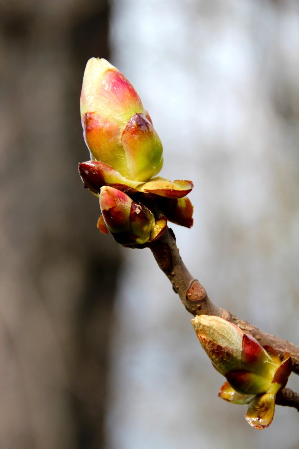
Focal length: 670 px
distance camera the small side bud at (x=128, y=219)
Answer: 0.114 meters
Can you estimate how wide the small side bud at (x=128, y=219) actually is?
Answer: 0.008 meters
